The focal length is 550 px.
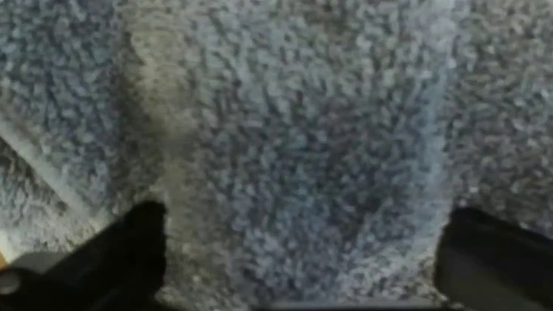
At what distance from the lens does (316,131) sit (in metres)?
0.14

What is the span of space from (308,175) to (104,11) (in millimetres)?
66

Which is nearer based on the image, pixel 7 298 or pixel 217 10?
pixel 7 298

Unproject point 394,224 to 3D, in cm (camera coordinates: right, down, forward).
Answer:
(3.1, 1.8, 15.6)

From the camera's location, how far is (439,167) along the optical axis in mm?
154

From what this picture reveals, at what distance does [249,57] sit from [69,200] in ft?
0.20

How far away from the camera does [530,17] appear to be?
0.14 metres

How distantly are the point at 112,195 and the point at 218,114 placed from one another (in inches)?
1.47

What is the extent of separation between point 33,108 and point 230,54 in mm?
50

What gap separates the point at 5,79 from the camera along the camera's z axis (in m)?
0.12

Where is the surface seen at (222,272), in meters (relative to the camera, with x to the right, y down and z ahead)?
(-0.015, 0.031, 0.149)

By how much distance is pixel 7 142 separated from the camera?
136mm

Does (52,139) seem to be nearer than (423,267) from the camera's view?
Yes

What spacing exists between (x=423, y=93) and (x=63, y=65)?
0.292 ft

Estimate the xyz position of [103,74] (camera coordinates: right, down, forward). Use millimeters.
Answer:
(-44, -20, 134)

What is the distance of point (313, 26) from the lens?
0.13 metres

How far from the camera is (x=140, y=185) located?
145 millimetres

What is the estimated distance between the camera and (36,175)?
0.460 ft

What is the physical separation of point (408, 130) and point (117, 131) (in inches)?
2.93

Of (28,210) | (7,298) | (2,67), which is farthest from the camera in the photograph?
(28,210)

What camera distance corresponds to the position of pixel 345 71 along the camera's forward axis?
135mm

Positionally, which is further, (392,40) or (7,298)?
(392,40)

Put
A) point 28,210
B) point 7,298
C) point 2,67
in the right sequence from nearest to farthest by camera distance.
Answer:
point 7,298 → point 2,67 → point 28,210
